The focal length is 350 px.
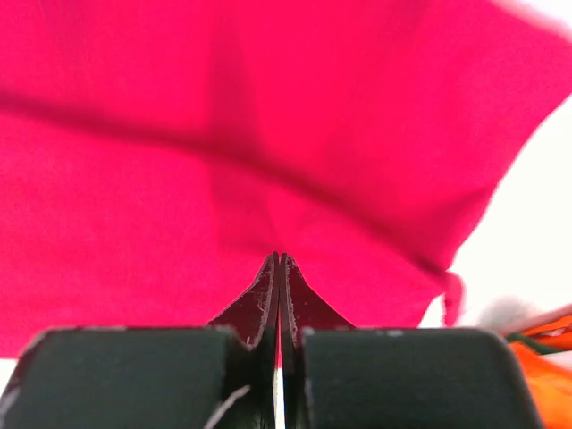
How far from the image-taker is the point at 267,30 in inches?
5.10

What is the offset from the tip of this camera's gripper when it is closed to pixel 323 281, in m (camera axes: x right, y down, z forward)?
(0.023, 0.014, 0.039)

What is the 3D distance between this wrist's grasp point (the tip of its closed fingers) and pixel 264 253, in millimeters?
21

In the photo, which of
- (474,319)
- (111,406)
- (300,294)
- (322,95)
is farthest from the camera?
(474,319)

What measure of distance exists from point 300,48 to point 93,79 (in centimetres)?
7.7

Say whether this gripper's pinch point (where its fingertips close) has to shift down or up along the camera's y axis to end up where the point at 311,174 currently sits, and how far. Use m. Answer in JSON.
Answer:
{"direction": "up", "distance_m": 0.040}

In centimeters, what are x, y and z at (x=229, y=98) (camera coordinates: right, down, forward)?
(-2.2, -4.6, 13.7)

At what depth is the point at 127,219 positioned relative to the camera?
14.5 cm

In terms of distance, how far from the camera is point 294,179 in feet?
0.529

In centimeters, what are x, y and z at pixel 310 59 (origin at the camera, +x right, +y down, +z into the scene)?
(1.1, -6.2, 13.9)

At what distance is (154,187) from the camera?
0.470 ft

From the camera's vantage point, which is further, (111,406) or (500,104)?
(500,104)

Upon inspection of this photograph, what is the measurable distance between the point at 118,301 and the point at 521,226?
22.8cm

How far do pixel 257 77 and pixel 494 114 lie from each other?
0.121 metres

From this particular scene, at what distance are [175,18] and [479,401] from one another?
134 millimetres

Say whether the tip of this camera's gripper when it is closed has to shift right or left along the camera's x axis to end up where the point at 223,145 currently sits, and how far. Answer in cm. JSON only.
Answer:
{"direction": "left", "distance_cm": 2.3}

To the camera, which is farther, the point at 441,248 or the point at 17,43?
the point at 441,248

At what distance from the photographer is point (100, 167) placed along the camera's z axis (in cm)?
13.5

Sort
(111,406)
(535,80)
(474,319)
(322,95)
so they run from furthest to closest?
(474,319)
(535,80)
(322,95)
(111,406)

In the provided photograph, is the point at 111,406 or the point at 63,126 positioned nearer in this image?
the point at 111,406

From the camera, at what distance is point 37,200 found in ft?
0.434

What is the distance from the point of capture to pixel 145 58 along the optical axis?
12.3 centimetres

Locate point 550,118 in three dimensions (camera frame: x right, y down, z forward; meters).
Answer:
(0.140, -0.051, 0.183)

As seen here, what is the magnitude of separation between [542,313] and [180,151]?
279mm

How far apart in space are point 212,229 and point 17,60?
0.295 ft

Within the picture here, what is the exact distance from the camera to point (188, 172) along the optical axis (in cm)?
14.5

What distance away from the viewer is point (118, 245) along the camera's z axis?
14.8cm
